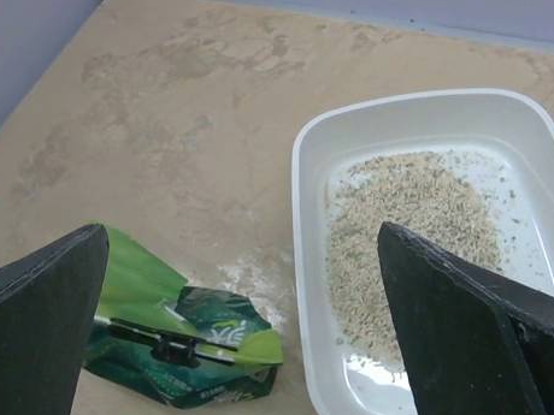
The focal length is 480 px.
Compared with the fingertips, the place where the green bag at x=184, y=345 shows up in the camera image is lower.
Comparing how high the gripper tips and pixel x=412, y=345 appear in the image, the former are higher.
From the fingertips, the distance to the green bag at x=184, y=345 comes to 224 mm.
